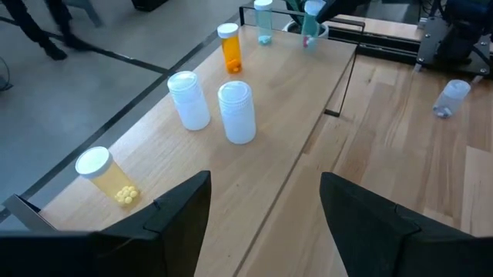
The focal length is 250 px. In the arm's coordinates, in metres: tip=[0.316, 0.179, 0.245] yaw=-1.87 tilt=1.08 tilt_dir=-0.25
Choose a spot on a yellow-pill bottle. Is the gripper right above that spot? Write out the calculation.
Yellow-pill bottle: at (226, 29)
Going straight down, the gripper lands at: (277, 261)
Offset right in the picture ~ -0.041 m
Offset up in the picture ~ 0.256 m
Picture right, in the arm's axes = (cos(yaw), sin(yaw)) = (cos(-1.87), sin(-1.87)) = (-0.295, -0.956)
Picture up, in the arm's axes = (-sin(yaw), cos(yaw)) = (0.956, -0.295)
Move = offset right * picture right + offset up * picture up = -0.041 * (-0.295, -0.956) + 0.256 * (0.956, -0.295) = (0.257, -0.036) m
New position = tip + move = (0.316, 0.179) + (0.257, -0.036) = (0.573, 0.143) m
Distance to move = sqrt(0.257**2 + (-0.036)**2) = 0.260 m
Lined up (within 0.02 m)? 0.260 >= 0.02, so no
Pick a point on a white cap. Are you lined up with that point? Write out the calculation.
White cap: at (95, 161)
Going straight down, the gripper lands at: (277, 261)
Offset right in the picture ~ -0.137 m
Offset up in the picture ~ 0.060 m
Picture right, in the arm's axes = (cos(yaw), sin(yaw)) = (cos(-1.87), sin(-1.87)) = (-0.295, -0.956)
Picture up, in the arm's axes = (-sin(yaw), cos(yaw)) = (0.956, -0.295)
Move = offset right * picture right + offset up * picture up = -0.137 * (-0.295, -0.956) + 0.060 * (0.956, -0.295) = (0.098, 0.113) m
New position = tip + move = (0.316, 0.179) + (0.098, 0.113) = (0.414, 0.292) m
Distance to move = sqrt(0.098**2 + 0.113**2) = 0.150 m
Lined up (within 0.02 m)? 0.150 >= 0.02, so no
